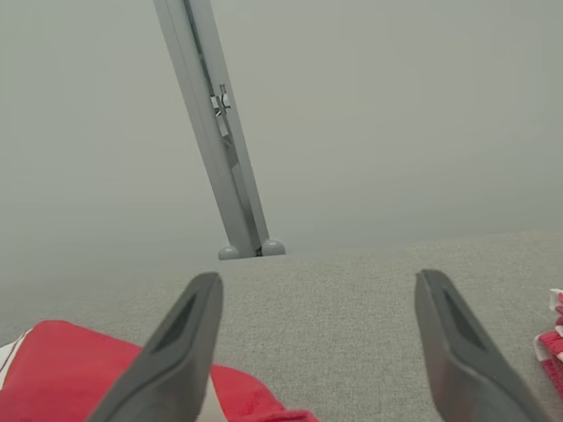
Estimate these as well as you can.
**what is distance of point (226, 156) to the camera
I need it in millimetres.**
771mm.

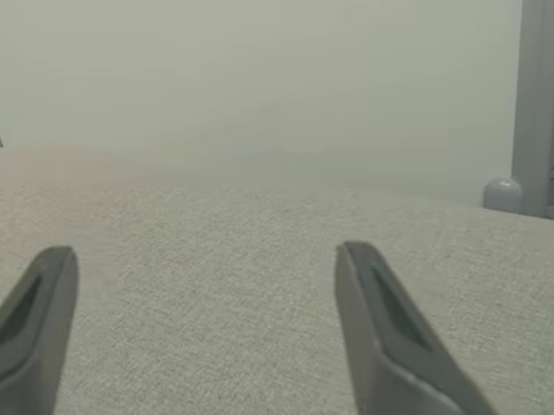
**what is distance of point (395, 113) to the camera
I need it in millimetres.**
730mm.

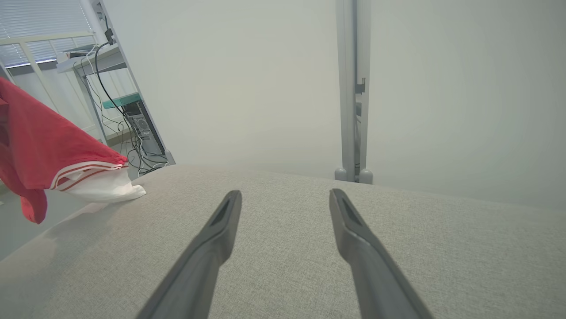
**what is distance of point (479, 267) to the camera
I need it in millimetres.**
214mm.

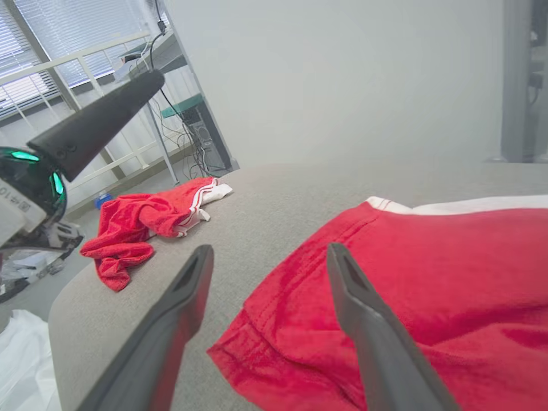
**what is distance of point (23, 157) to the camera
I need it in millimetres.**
133mm.

